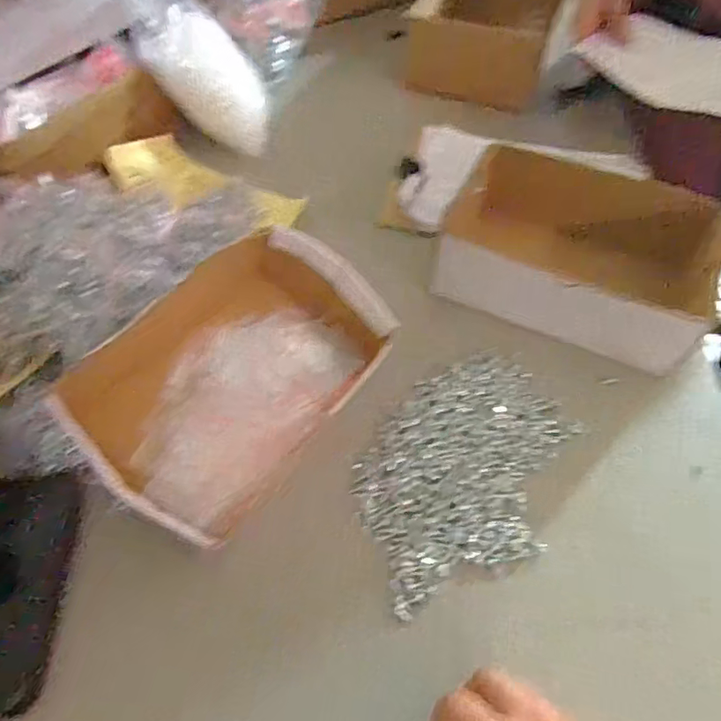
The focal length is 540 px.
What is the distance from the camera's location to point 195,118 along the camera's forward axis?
2.342 ft

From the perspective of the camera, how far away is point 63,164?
1.986ft

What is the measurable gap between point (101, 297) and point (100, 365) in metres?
0.08

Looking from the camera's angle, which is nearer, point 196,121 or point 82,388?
point 82,388

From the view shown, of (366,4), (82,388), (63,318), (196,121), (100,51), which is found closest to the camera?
(82,388)

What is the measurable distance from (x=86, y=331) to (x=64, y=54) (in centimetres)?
36.2

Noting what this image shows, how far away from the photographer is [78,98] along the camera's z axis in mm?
611

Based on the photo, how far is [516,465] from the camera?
0.45m

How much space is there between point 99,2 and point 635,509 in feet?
3.19

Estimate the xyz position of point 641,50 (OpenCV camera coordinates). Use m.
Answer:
(0.387, -0.427, 0.738)

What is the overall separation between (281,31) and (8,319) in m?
0.67

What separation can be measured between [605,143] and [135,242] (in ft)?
2.50

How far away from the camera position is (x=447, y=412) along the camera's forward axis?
48.1 centimetres

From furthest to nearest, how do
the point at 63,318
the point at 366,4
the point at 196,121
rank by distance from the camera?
the point at 366,4 → the point at 196,121 → the point at 63,318

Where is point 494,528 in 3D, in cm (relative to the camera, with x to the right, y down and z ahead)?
(10.6, 13.3, 42.3)

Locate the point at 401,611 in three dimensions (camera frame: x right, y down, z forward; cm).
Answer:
(3.0, 18.1, 38.7)

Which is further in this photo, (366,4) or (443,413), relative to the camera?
(366,4)

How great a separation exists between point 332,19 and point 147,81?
412mm

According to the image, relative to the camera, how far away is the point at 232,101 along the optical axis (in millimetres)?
726

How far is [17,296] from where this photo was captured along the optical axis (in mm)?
447

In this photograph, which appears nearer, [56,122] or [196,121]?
[56,122]

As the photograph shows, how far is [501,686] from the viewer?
312mm

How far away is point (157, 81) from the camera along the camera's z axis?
2.199 ft
